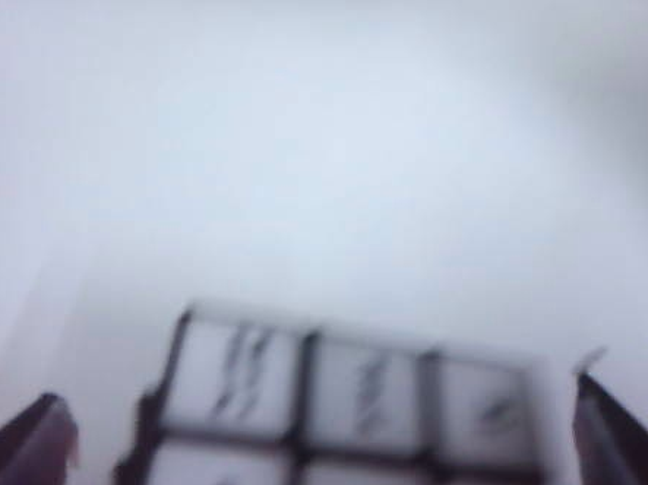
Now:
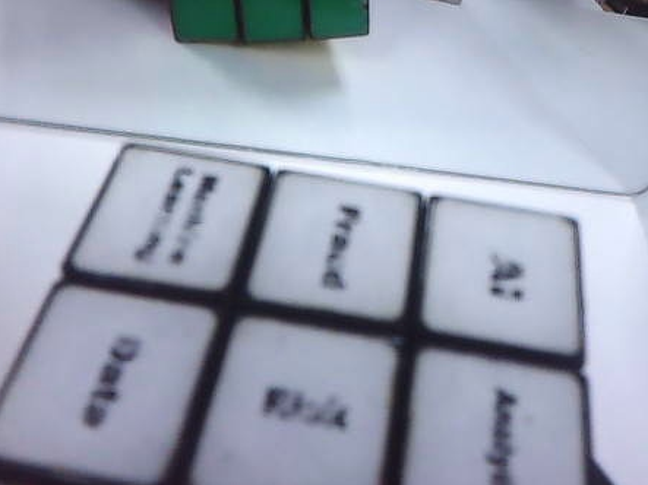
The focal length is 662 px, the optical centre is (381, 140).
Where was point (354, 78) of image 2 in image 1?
out of view
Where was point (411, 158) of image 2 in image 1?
out of view
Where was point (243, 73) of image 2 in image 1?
out of view
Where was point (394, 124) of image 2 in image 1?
out of view
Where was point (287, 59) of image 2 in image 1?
out of view
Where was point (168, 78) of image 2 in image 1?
out of view
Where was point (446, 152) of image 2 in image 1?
out of view
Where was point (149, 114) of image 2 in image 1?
out of view
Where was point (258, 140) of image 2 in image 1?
out of view
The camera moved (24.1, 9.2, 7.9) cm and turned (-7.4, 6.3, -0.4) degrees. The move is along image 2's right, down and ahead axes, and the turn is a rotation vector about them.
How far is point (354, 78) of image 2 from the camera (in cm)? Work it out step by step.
Match in image 1: out of view, so can't triangulate
Estimated depth ≈ 19.4 cm
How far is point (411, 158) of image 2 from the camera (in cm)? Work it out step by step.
Match in image 1: out of view, so can't triangulate
Estimated depth ≈ 17.4 cm
